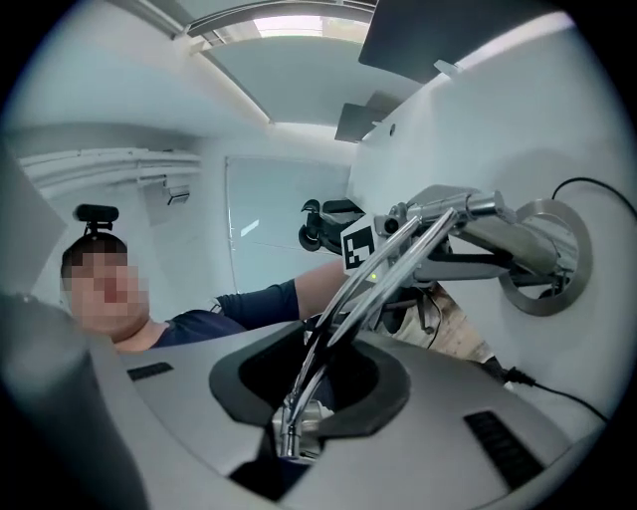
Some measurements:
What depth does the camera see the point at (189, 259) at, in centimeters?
231.0 centimeters from the camera.
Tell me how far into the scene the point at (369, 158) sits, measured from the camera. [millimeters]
It's about 968 millimeters away.
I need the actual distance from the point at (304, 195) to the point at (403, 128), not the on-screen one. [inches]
Estimated: 57.9 inches.
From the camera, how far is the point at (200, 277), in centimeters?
250.1 centimeters, roughly.
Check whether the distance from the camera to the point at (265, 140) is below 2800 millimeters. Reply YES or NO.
YES
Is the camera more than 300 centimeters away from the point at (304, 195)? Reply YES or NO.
NO
